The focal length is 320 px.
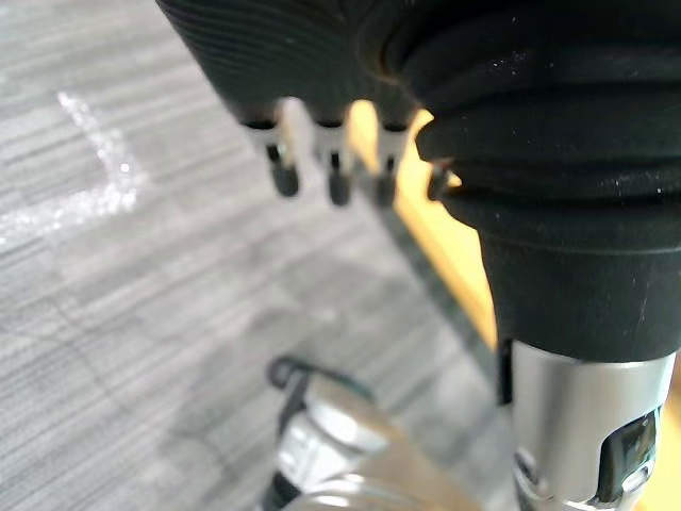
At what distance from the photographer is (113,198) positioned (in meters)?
0.52

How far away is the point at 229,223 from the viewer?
552 mm

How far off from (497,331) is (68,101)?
0.77 m

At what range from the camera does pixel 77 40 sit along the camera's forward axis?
593 mm

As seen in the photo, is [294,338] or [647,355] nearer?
[647,355]

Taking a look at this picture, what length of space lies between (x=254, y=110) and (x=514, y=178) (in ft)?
0.27

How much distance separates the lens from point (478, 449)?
0.54 meters

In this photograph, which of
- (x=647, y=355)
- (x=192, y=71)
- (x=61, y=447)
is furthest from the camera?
(x=192, y=71)

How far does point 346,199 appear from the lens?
205 mm

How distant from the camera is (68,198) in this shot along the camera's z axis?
0.51 meters

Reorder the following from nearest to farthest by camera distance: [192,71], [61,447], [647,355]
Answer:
[647,355] < [61,447] < [192,71]

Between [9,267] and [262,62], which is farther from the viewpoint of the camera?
[9,267]

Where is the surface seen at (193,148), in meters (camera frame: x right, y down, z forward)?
(-0.283, -0.214, 0.578)

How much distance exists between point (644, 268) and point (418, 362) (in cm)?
53.5

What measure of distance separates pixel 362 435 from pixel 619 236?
24.5 centimetres

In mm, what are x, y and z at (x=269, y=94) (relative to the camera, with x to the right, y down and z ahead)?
(-23, -51, 94)

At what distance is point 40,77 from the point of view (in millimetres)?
556

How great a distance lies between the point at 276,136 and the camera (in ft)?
0.41

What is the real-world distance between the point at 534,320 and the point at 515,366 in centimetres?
1.8

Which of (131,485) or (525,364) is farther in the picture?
(131,485)

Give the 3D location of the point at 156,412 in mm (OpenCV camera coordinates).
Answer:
(-272, 206, 453)

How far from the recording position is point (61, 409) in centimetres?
42.9

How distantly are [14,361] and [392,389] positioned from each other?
545 mm
